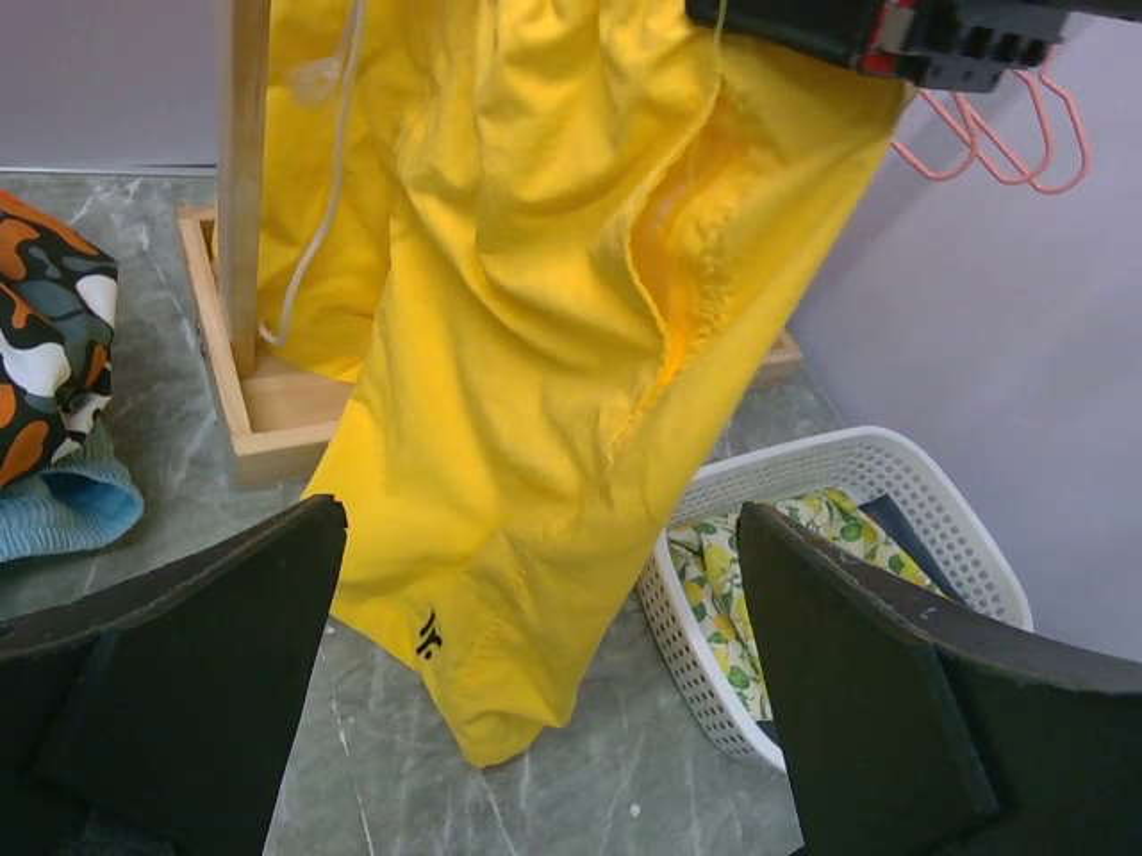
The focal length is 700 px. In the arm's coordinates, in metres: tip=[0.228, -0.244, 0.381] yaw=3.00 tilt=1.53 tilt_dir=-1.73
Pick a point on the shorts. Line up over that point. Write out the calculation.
Shorts: at (518, 357)
Where the gripper would land: (324, 796)
Error right in the image ≈ 0.028 m
Error up in the image ≈ 0.163 m
Image right, in the arm's axes = (cos(yaw), sin(yaw)) = (cos(3.00), sin(3.00)) = (-0.990, 0.141)
Image up, in the arm's axes = (-sin(yaw), cos(yaw)) = (-0.141, -0.990)
Move = error right × image right + error up × image up = 0.028 × (-0.990, 0.141) + 0.163 × (-0.141, -0.990) = (-0.051, -0.157) m
Target = tip + move = (0.228, -0.244) + (-0.051, -0.157) = (0.177, -0.401) m
Distance to move = √((-0.051)² + (-0.157)²) = 0.165 m
Lined up before moving (within 0.02 m)? 0.165 ≥ 0.02, so no
